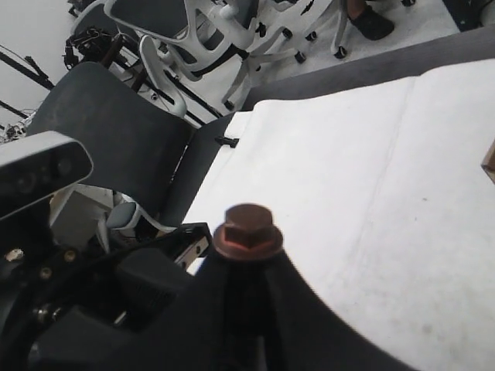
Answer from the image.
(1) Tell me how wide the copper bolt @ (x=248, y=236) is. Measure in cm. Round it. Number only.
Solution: 2
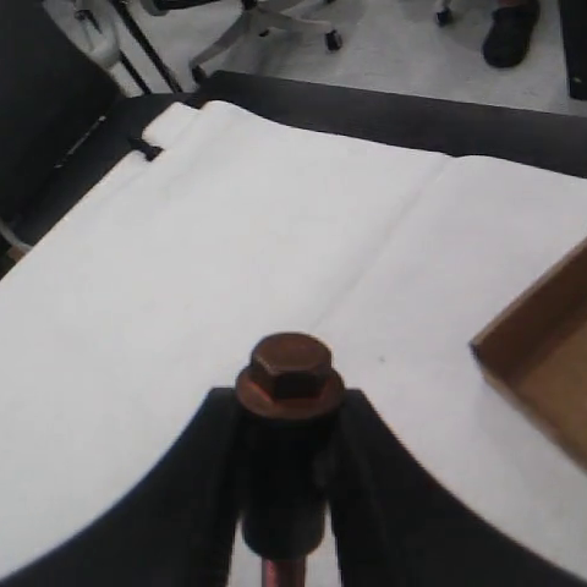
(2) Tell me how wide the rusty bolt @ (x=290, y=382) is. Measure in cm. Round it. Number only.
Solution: 2
